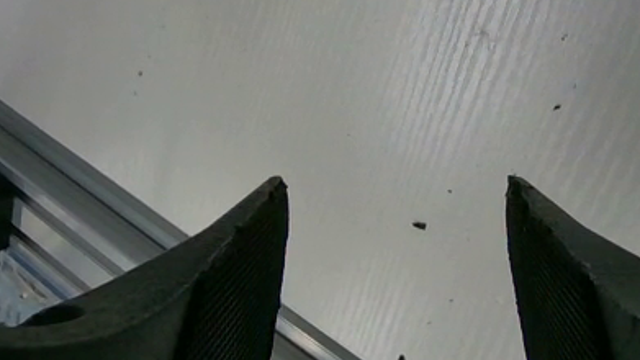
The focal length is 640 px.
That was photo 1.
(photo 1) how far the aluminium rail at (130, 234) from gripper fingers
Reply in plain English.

The Euclidean distance from the gripper fingertips to the aluminium rail at (130, 234) is 10.8 inches.

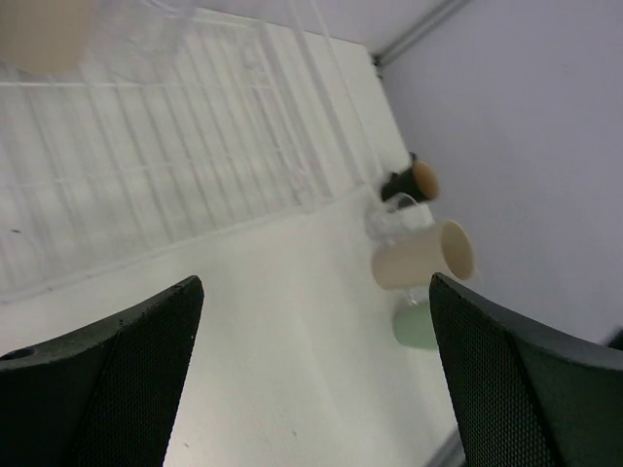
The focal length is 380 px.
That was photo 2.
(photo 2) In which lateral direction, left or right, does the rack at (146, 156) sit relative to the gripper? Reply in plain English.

Aligning the TCP with the rack at (146, 156) requires a shift to the left.

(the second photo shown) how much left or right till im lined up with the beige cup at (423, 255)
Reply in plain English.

For the fingers to line up with the beige cup at (423, 255), the hand should shift 5.6 inches to the right.

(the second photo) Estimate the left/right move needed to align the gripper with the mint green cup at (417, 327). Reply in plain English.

The lateral move that lines the hand up with the mint green cup at (417, 327) is 5.6 inches to the right.

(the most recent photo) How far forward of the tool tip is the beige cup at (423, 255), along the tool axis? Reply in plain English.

Along where the gripper points, the separation between its tips and the beige cup at (423, 255) is 8.6 inches.

